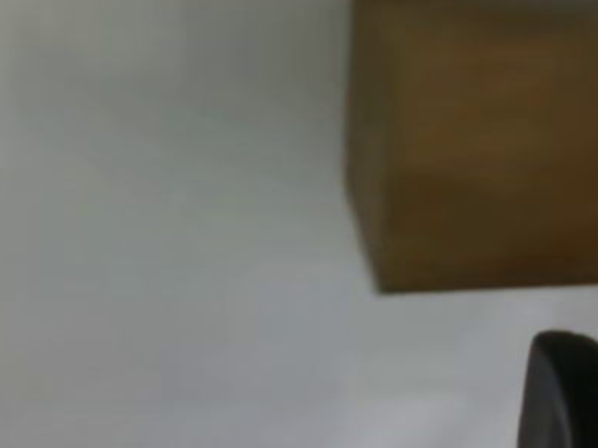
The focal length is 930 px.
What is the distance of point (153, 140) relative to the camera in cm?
14.6

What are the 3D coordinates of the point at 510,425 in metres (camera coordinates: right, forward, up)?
(0.040, 0.181, -0.038)

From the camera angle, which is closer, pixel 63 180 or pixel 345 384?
pixel 63 180

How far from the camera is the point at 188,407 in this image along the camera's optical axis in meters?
0.173

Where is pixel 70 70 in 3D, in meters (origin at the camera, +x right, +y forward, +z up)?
(-0.034, 0.139, 0.023)

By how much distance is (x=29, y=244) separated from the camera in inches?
6.05

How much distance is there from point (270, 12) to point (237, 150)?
0.023 m

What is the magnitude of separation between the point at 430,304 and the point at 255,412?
1.52 inches

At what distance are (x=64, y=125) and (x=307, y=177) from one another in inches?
1.55

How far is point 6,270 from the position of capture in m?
0.156

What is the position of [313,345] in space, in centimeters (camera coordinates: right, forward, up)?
(0.3, 16.9, -2.2)

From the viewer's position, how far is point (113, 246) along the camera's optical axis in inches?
6.11

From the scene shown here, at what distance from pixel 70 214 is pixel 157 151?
1.8cm

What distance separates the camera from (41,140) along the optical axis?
0.474 feet

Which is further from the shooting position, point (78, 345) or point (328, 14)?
point (78, 345)

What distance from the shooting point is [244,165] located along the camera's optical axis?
150 millimetres

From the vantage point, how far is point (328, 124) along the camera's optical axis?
147 mm

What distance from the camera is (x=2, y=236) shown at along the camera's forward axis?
15.2 cm

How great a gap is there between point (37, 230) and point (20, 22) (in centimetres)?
3.5

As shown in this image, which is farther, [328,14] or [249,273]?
[249,273]

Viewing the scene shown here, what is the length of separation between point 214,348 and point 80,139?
0.151 feet
